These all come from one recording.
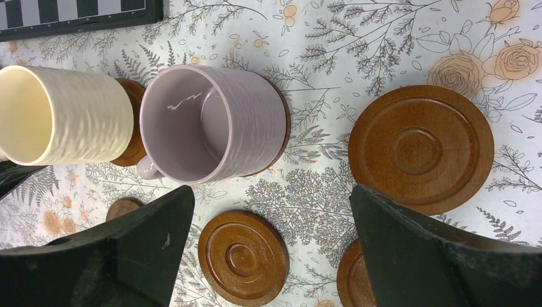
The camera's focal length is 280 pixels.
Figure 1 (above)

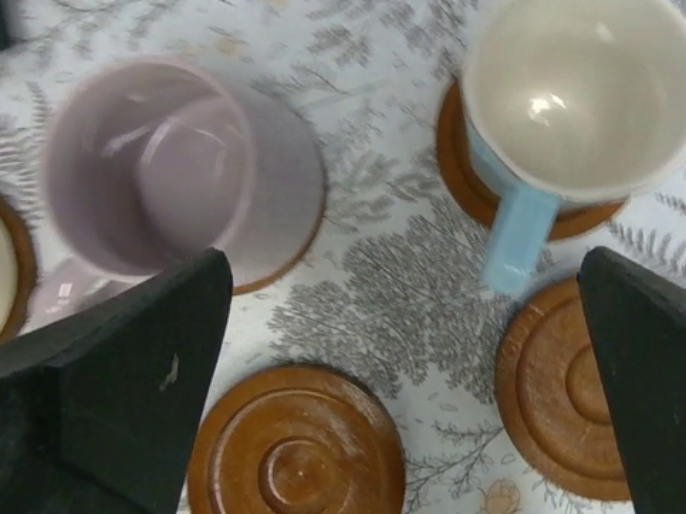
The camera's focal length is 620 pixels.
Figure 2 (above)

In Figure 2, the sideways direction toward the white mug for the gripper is right.
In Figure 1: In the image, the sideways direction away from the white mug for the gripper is right.
